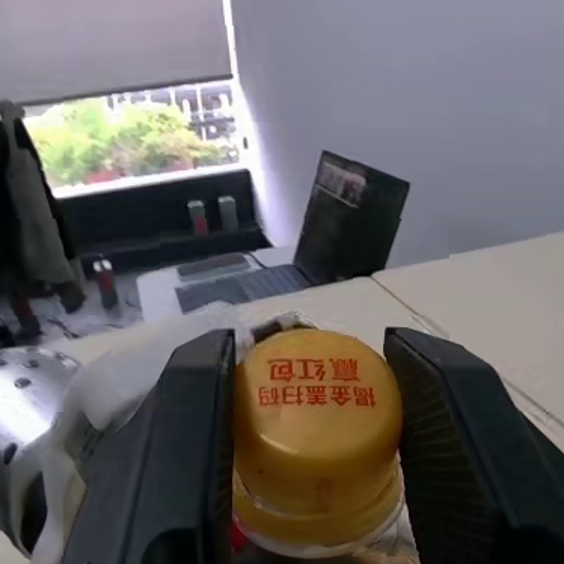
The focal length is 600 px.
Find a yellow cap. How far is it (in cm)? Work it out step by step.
Location: (317, 409)
Endpoints: (318, 329), (318, 557)
Span in pixels = 557 - 329 = 228 px
True span ≈ 3.4 cm
Distance from the camera = focal length · true span / span in pixels = 600 · 3.4 / 228 = 8.9 cm
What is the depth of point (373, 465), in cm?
8.2
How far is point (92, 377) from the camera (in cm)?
15.3
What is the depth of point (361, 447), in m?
0.080
